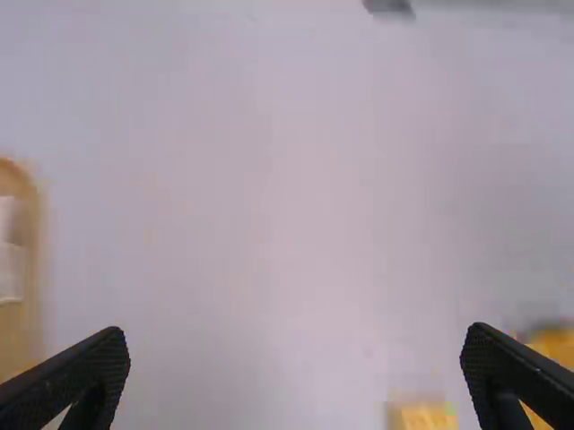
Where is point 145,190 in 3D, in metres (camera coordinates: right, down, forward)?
(-0.107, -0.020, 0.251)

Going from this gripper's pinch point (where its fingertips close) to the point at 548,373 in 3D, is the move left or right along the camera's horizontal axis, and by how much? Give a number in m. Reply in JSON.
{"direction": "right", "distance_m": 0.047}

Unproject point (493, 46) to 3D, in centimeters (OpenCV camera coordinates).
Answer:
(24.8, -21.5, 43.2)

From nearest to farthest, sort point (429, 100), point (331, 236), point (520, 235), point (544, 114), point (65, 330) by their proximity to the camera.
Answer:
point (65, 330) < point (331, 236) < point (520, 235) < point (429, 100) < point (544, 114)

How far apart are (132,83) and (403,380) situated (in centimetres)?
30.7

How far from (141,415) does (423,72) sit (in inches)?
15.69

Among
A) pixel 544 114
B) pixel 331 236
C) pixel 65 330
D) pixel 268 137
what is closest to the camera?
pixel 65 330

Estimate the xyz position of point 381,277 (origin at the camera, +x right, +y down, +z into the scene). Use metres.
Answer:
(0.067, 0.046, 0.272)

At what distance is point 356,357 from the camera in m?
0.244

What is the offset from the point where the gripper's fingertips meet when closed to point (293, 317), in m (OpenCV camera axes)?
(-0.001, 0.035, 0.149)

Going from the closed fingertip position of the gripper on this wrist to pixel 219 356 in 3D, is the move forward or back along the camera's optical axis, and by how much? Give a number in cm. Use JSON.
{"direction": "forward", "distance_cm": 12.7}

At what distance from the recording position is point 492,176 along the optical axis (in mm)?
344

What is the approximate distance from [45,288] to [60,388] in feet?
0.585

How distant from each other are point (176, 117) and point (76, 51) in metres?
0.097

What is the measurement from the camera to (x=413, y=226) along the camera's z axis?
0.298m

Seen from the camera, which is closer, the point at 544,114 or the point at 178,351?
the point at 178,351

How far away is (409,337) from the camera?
0.852 feet

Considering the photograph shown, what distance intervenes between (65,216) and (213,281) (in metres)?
0.107

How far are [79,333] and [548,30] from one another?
64.0 centimetres

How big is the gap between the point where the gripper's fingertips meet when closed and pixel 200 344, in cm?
14.8

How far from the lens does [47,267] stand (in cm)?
21.6

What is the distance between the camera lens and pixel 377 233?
0.938 ft

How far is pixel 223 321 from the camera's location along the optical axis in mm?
231

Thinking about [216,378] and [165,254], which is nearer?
[216,378]

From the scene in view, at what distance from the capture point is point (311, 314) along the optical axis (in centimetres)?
24.7

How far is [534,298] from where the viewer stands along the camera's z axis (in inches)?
11.87
